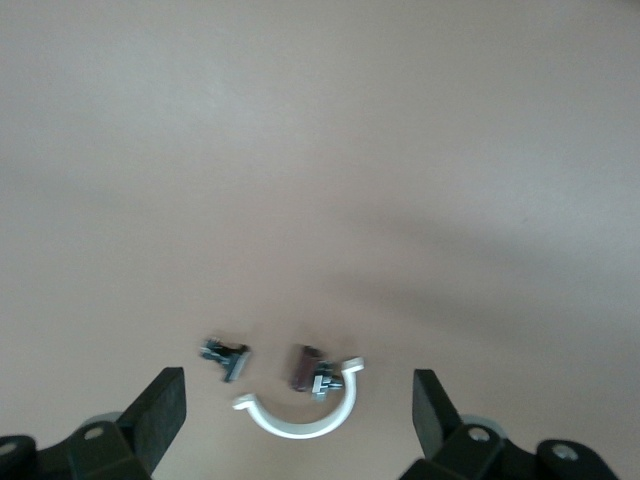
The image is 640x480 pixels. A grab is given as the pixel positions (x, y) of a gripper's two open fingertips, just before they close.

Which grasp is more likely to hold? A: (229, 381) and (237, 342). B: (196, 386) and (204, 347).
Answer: A

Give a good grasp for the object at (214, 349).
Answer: [[196, 345], [251, 367]]

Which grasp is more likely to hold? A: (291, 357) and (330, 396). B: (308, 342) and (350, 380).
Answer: A

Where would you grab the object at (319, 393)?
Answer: [[293, 351], [334, 391]]

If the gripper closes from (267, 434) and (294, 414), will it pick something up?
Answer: Yes

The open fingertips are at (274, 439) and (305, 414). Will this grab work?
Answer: Yes

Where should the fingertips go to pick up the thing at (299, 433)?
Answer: [[304, 412], [331, 437]]

